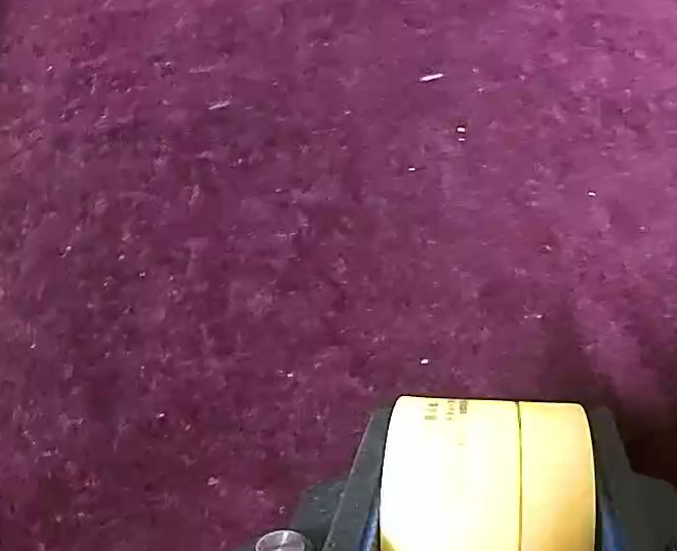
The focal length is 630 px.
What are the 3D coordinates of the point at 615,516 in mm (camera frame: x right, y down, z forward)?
(38, 35, 78)

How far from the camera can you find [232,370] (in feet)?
0.505

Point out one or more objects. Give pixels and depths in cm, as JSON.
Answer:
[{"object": "maroon cloth", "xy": [381, 152], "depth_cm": 16.9}, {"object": "yellow tape roll", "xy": [488, 511], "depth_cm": 8.7}]

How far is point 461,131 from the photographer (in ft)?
0.554

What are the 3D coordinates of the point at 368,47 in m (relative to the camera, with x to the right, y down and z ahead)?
(0.007, -0.068, 0.180)

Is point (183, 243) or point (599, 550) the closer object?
point (599, 550)

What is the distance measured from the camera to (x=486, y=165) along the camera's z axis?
165 millimetres

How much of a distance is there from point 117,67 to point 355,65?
7.7 cm

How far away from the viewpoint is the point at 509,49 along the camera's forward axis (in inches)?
6.94

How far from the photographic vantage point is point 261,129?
6.84 inches

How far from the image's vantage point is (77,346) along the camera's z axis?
15.9 centimetres

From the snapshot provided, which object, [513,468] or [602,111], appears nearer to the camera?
[513,468]

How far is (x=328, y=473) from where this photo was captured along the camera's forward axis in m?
0.145

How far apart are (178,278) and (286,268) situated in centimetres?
2.9

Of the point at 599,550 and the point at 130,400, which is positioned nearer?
the point at 599,550

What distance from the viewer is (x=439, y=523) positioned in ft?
0.287

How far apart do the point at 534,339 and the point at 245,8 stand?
0.441 ft

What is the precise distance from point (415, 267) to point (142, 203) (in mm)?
78
